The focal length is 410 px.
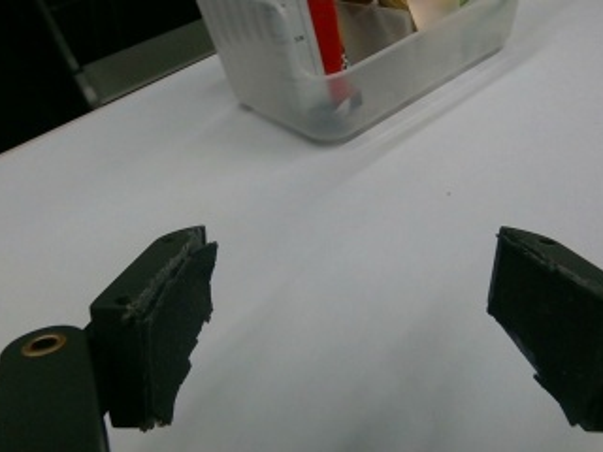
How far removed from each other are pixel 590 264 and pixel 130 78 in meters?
1.80

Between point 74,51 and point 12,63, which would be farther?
point 74,51

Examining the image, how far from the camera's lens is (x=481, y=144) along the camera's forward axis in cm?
25.2

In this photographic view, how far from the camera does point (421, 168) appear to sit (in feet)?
0.80

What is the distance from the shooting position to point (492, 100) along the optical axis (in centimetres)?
28.7

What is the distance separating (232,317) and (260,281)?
0.02 metres

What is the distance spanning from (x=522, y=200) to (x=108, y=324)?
0.684ft

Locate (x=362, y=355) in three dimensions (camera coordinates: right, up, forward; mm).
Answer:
(25, -52, 164)

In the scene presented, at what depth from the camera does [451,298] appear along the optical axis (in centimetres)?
17.5

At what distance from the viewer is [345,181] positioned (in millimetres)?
247

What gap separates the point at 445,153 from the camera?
25.1cm

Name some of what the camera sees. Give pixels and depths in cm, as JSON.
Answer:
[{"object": "red packet", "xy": [326, 31], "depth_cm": 22.9}]

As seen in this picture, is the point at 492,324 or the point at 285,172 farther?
the point at 285,172

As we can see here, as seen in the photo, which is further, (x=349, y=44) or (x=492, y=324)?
(x=349, y=44)

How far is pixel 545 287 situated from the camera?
0.08 meters

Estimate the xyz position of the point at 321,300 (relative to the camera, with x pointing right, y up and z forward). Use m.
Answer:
(0.009, -0.034, 0.187)

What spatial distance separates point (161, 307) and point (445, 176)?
0.20m

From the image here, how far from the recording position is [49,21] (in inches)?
52.56
